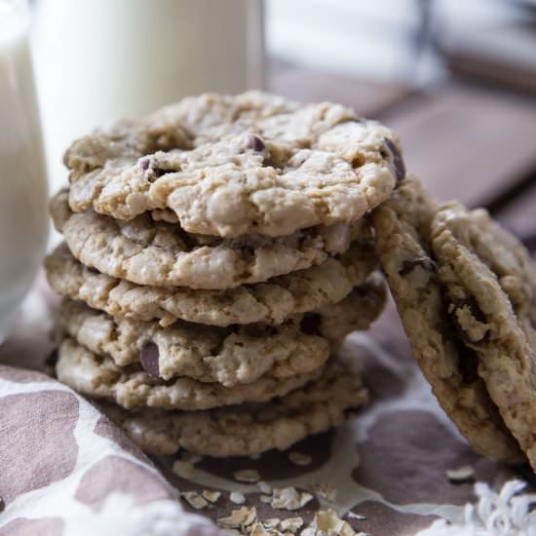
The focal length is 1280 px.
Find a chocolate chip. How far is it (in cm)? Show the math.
Pixel: (473, 313)
Edges: (463, 299), (475, 342)
Apparent size = √((475 − 463)² + (342 − 299)²) = 45 px
Real size ≈ 1.0 cm
Depth = focal length × real size / apparent size = 1280 × 1.0 / 45 = 28.4 cm
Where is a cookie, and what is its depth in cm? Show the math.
Pixel: (238, 166)
Edges: (71, 169), (402, 163)
Apparent size = √((402 − 71)² + (169 − 163)²) = 331 px
Real size ≈ 7.7 cm
Depth = focal length × real size / apparent size = 1280 × 7.7 / 331 = 29.8 cm
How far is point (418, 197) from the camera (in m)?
0.325
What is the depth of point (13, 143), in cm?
33.5
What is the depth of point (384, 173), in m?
0.294
